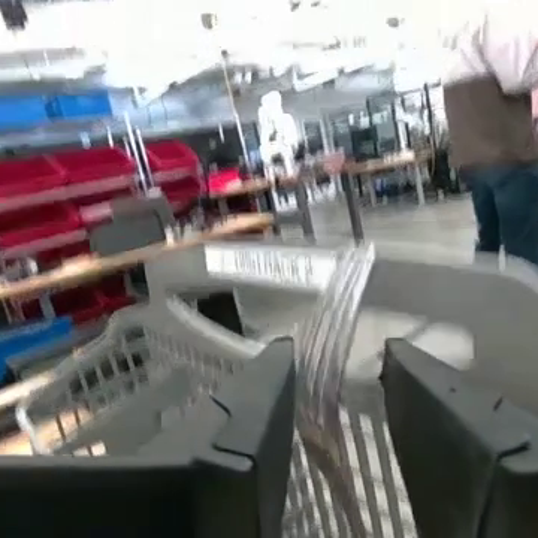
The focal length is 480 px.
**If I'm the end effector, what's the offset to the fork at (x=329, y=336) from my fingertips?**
2 mm left, 0 mm up, 6 mm forward

